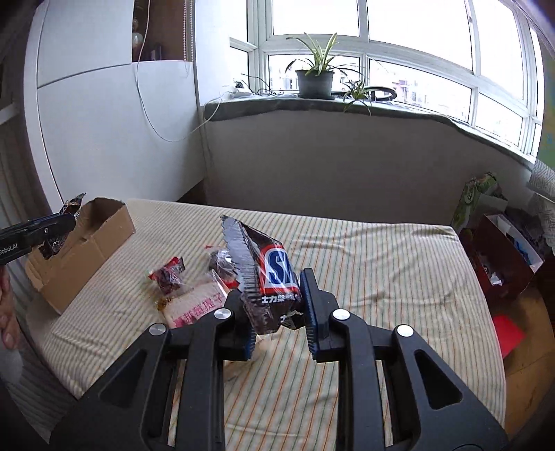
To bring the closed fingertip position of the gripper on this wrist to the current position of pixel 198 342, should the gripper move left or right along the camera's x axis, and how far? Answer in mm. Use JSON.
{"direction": "left", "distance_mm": 27}

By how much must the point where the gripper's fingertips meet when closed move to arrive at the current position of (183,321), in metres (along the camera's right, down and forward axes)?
(-0.098, 0.066, 0.054)

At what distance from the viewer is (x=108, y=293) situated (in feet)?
0.775

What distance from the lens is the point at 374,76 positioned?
1070 mm

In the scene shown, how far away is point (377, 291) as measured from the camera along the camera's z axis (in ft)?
0.812

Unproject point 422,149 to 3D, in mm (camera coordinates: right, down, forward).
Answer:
(498, -241, 589)

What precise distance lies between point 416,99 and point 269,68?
1036 millimetres

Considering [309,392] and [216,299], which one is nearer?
[309,392]

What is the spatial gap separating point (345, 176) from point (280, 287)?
27.88 inches

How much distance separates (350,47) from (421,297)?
1.438 meters

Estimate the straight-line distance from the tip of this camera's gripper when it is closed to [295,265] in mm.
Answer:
172

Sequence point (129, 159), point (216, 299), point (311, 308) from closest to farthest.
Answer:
point (311, 308) < point (216, 299) < point (129, 159)

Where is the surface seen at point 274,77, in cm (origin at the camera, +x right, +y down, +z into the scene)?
(-3.1, -98.7, 124.9)

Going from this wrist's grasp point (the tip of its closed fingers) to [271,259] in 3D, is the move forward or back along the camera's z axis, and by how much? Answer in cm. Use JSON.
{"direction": "back", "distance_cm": 4.0}

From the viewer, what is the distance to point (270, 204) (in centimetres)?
87.9

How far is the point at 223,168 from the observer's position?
85.3 cm

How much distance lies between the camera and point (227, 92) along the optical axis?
2.913 feet

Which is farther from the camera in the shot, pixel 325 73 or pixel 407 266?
pixel 325 73

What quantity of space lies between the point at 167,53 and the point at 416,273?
1.039 m

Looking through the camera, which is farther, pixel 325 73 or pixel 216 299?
pixel 325 73

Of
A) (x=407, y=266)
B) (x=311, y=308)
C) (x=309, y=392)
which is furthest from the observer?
(x=407, y=266)

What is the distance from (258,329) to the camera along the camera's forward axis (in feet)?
0.238

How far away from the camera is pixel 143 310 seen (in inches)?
8.81

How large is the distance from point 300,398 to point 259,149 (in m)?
0.753

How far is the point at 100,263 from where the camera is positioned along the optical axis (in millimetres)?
278

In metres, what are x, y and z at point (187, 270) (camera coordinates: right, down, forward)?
(-0.135, 0.076, 0.289)

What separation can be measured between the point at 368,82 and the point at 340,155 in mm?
879
